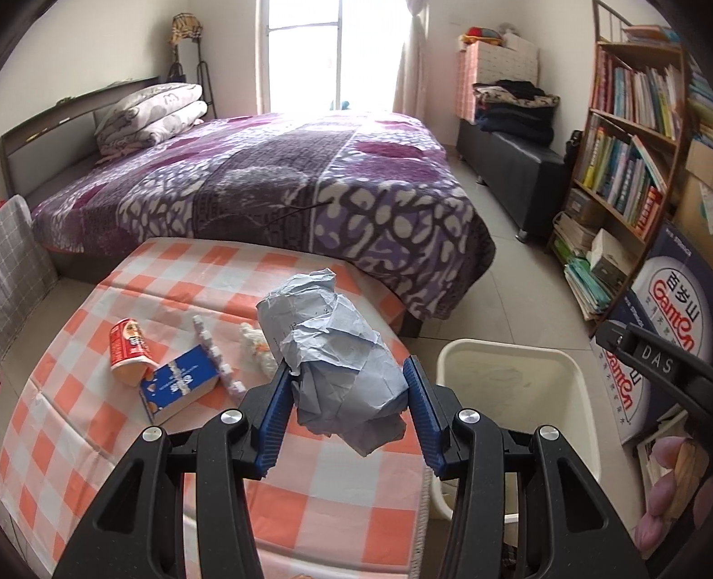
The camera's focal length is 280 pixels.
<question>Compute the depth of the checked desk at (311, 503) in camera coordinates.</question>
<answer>~18.7 cm</answer>
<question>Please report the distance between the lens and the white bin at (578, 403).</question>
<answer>~26.2 cm</answer>
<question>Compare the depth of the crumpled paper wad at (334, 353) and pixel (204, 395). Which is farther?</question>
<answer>pixel (204, 395)</answer>
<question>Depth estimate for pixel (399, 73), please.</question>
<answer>~170.1 cm</answer>
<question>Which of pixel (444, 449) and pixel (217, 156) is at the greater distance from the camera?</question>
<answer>pixel (217, 156)</answer>
